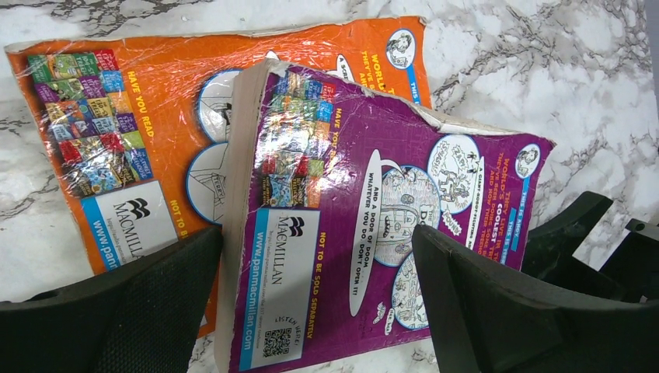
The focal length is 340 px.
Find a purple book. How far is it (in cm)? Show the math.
Pixel: (369, 166)
Opposite edges: (372, 349), (395, 97)
Span in the image = sqrt((395 - 372)^2 + (349 - 97)^2) = 253 px
Real span ≈ 12.5 cm
Distance from the camera = focal length * real span / span in the image = 340 * 12.5 / 253 = 16.8 cm
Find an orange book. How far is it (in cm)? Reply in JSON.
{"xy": [129, 96], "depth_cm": 13.2}
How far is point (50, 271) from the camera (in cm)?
14.2
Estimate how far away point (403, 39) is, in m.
0.20
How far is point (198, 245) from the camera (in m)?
0.12
